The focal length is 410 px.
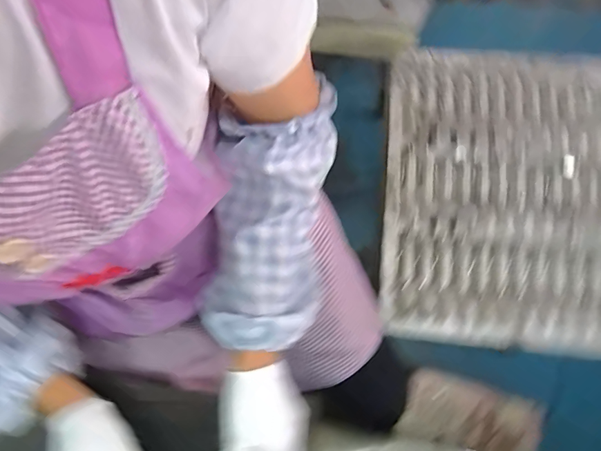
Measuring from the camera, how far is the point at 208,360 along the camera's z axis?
1.899ft

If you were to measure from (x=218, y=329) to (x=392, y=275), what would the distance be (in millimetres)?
419

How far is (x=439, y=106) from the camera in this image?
836 mm

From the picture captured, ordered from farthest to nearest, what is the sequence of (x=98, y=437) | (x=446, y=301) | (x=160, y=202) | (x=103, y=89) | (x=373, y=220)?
(x=373, y=220) → (x=446, y=301) → (x=98, y=437) → (x=160, y=202) → (x=103, y=89)

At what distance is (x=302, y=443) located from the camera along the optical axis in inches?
14.63

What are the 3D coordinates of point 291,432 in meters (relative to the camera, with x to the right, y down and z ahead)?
(-0.008, 0.194, 0.366)

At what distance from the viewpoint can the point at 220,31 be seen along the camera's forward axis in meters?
0.241

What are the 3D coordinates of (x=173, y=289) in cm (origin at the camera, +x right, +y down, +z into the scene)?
(-13.5, 6.8, 43.5)

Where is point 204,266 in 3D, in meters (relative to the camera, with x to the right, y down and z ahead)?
(-0.106, 0.046, 0.456)

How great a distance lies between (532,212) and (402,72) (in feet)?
1.258

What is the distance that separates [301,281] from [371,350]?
0.249 metres

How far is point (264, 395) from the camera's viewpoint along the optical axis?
14.23 inches

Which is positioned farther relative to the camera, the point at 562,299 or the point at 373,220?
the point at 373,220

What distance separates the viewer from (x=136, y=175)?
0.859 feet

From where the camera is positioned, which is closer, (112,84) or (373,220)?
(112,84)

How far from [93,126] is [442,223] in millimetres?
636

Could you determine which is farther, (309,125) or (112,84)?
(309,125)

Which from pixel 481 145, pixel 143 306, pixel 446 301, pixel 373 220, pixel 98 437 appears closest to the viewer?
pixel 98 437

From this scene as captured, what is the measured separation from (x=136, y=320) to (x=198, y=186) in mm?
252

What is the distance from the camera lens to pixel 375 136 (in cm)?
133.4

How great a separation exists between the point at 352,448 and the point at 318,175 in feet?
0.985

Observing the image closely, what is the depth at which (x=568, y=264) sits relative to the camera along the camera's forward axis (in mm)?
735

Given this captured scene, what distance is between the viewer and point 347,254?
60.8cm
